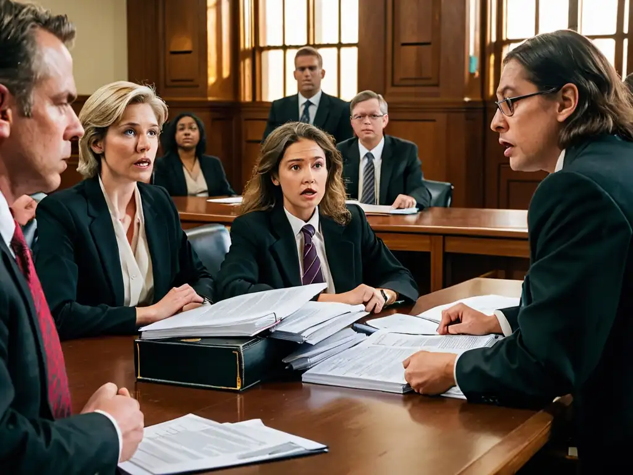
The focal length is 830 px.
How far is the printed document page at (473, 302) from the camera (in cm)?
250.6
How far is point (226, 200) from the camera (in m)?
5.734
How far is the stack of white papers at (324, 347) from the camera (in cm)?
194.4
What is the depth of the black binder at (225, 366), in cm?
177.8
